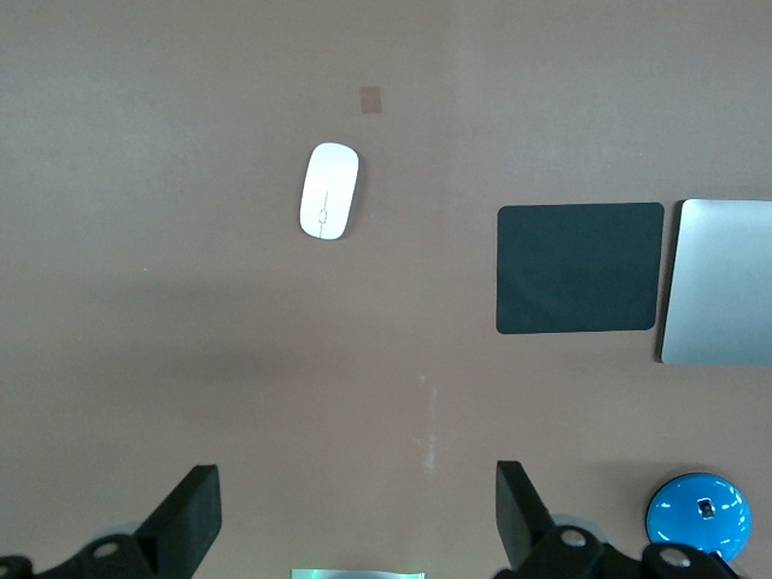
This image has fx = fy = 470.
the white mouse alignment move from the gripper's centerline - left: 57 millimetres, up: 179 millimetres
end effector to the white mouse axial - 403 millimetres
